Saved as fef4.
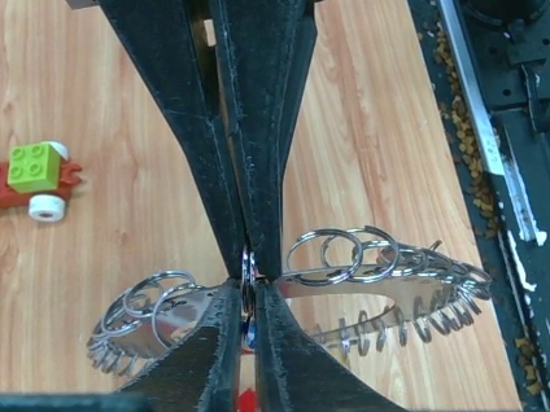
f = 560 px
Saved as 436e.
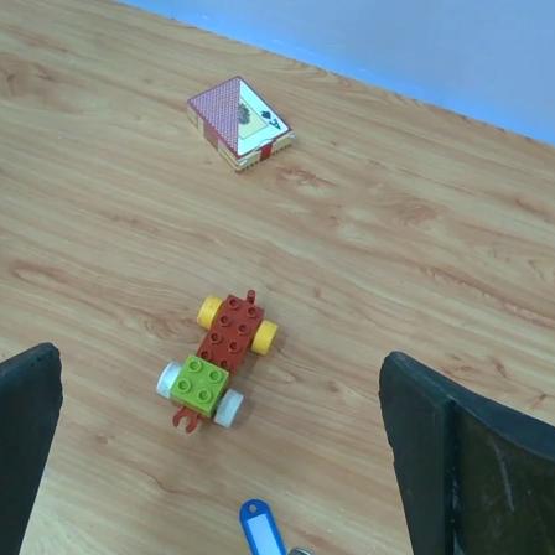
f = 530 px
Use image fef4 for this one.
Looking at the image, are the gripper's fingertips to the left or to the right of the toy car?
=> right
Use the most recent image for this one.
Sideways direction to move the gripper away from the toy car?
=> right
